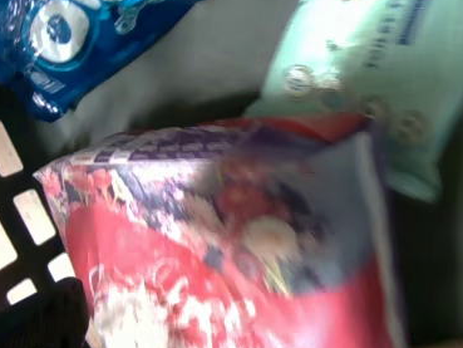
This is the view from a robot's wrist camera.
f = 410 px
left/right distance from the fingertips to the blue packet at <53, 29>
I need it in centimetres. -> 8.8 centimetres to the left.
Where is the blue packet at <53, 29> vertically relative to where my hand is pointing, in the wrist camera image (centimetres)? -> 4.7 centimetres up.
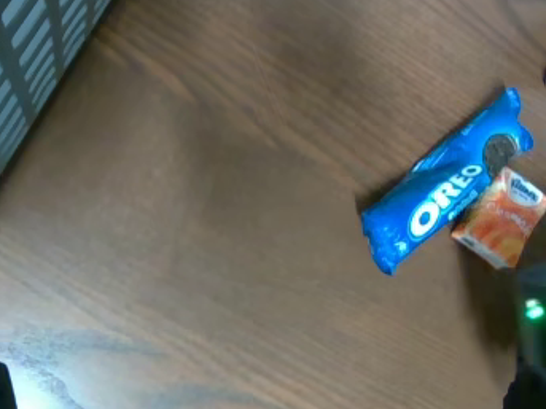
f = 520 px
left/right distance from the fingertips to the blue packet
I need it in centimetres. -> 15.4 centimetres to the right.
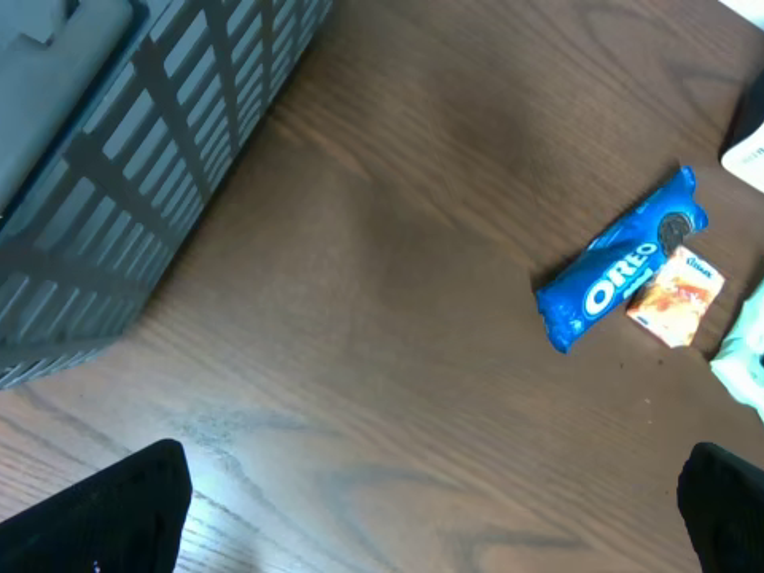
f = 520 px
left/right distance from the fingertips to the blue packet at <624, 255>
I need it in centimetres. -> 15.4 centimetres to the right.
